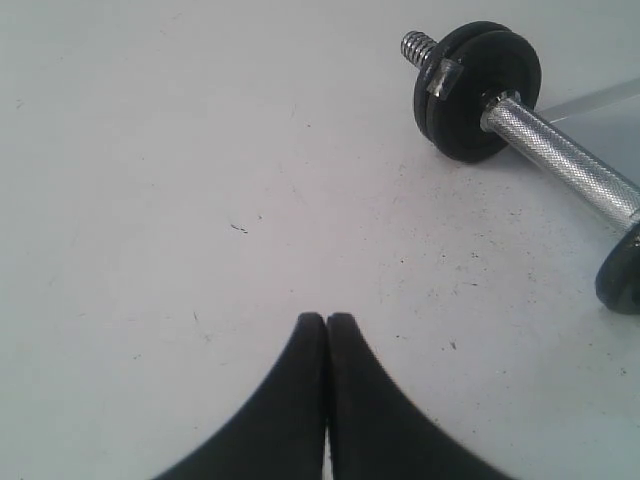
At what distance from the camera does the bar seen at [564, 160] appear, in millimeters? Reply in plain English. -> The bar seen at [564, 160] sits about 294 mm away.
Say which is more distant from the camera: point [467, 446] or point [563, 241]. Reply in plain English. -> Point [563, 241], it's more distant.
What's the camera depth reading for point [582, 368], in millimeters? Reply in plain English. -> 251 mm or so.
How distant is the bar seen at [564, 160] from point [127, 374], in millimeters? Reply in plain English. -> Estimated: 268 mm.
What's the z-distance of point [127, 374] from the camera, in millimeters? Reply in plain English. -> Roughly 242 mm.
Of point [221, 413] and point [299, 252], which sits deeper in the scene? Reply in plain English. -> It's point [299, 252].
